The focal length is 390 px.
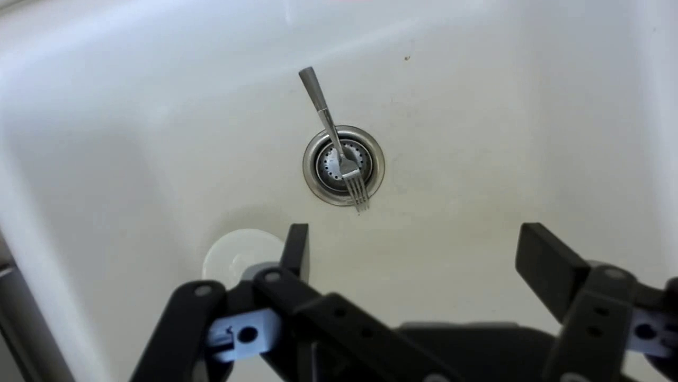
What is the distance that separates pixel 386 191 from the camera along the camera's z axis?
21.23 inches

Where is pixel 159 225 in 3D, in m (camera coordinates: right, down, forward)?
(-0.250, 0.043, 0.533)

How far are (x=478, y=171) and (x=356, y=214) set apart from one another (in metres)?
0.173

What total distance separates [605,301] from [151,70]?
51.9 centimetres

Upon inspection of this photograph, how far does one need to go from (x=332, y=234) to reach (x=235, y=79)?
25.0 centimetres

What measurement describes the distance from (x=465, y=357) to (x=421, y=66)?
1.501 ft

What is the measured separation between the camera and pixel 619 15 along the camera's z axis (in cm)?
31.9

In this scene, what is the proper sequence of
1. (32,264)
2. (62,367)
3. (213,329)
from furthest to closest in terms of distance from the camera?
1. (62,367)
2. (32,264)
3. (213,329)

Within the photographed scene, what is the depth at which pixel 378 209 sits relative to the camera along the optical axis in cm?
54.5

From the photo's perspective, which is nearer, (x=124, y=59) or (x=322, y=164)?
(x=124, y=59)

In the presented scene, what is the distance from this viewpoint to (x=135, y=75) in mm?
475

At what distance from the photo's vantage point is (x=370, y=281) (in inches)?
22.02

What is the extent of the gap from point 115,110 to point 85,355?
291 millimetres

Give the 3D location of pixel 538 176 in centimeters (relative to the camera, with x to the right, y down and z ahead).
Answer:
(25.2, -2.1, 49.9)

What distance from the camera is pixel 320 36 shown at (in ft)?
1.603

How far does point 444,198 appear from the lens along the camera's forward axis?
1.734 feet

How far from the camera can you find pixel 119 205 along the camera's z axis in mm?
482

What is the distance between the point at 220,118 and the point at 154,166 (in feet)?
0.373

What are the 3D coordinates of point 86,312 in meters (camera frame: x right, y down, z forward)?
(-0.265, 0.124, 0.404)

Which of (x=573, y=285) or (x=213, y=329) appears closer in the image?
(x=213, y=329)

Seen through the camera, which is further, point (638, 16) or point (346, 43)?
point (346, 43)

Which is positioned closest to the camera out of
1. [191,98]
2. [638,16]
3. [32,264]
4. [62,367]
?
[638,16]

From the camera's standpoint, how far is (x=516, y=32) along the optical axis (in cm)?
46.2
